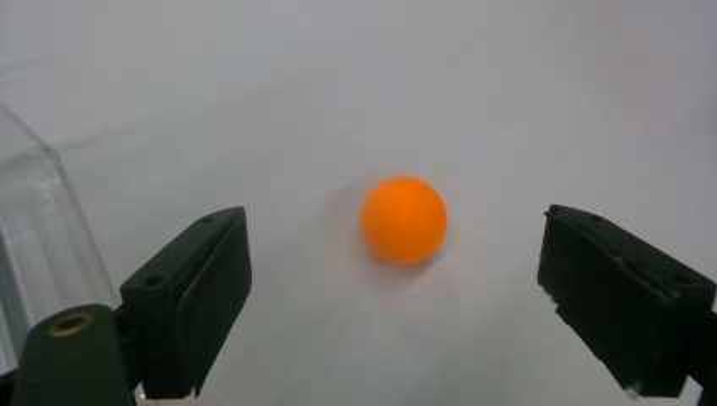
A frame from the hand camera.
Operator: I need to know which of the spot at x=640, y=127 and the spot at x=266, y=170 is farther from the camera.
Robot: spot at x=640, y=127
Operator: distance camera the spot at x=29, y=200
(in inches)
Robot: 6.6
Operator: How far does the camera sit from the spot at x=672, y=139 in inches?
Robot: 9.7
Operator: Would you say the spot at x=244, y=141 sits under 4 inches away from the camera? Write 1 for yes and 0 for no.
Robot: 0
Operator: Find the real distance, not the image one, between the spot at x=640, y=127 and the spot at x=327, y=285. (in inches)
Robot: 9.3
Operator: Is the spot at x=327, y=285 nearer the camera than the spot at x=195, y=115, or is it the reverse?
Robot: spot at x=327, y=285
